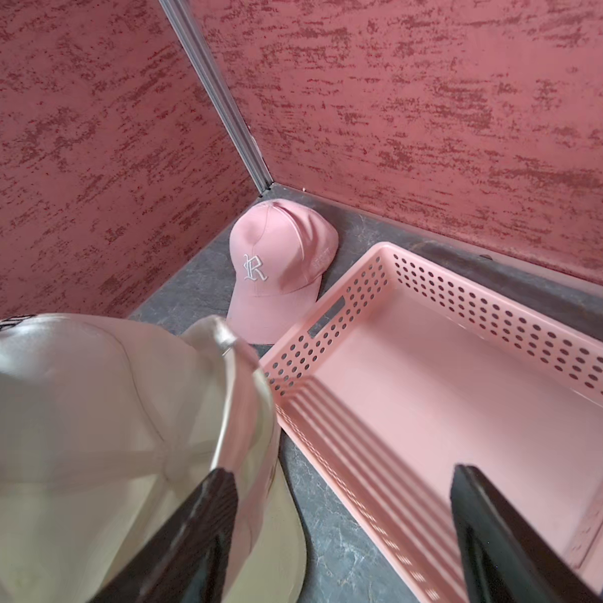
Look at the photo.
Forward distance along the gripper's pointing direction, fingertips to the pink basket near (420, 375)? Approximately 27.6 centimeters.
State the lateral offset of the pink basket near (420, 375) with respect to the gripper tips. Right 9.9 centimeters.
